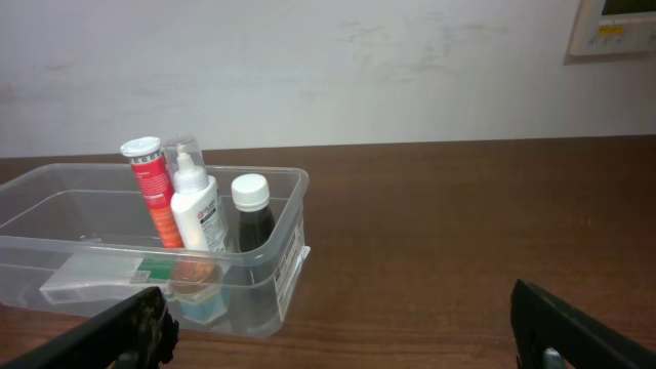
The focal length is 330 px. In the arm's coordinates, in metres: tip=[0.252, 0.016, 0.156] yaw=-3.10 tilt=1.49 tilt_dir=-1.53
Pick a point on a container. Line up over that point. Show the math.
Container: pixel (74, 210)
Going straight down, the gripper lands: below the picture
Offset right in the picture ≈ -0.317 m
Offset up in the picture ≈ 0.268 m
Picture right, in the arm's axes = (cos(yaw), sin(yaw)) = (cos(-3.10), sin(-3.10)) = (-0.999, -0.042)
Picture up, in the arm's axes = (-sin(yaw), cos(yaw)) = (0.042, -0.999)
Move = offset right × picture right + offset up × picture up = -0.317 × (-0.999, -0.042) + 0.268 × (0.042, -0.999) = (0.328, -0.254) m
Target = tip + move = (0.252, 0.016) + (0.328, -0.254) = (0.580, -0.238) m
Distance to move = √(0.328² + (-0.254)²) = 0.415 m
Lined up already (within 0.02 m)? 0.415 ≥ 0.02, so no
